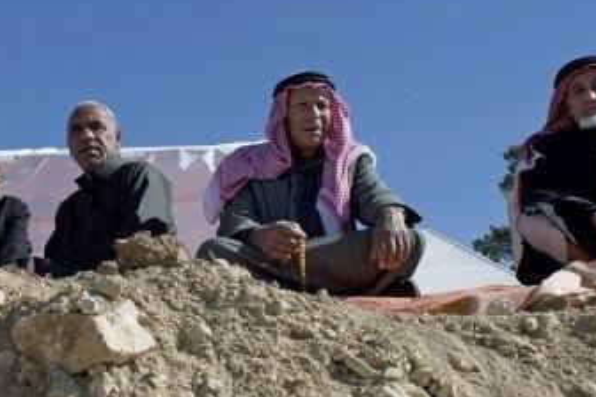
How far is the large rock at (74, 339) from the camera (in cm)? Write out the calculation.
Edge pixels: (15, 348), (141, 322)
True span ≈ 31.6 cm
Apparent span = √((141 - 15)² + (348 - 322)²) = 129 px
Focal length ≈ 1290 px
Depth = focal length × true span / apparent span = 1290 × 31.6 / 129 = 316.0 cm
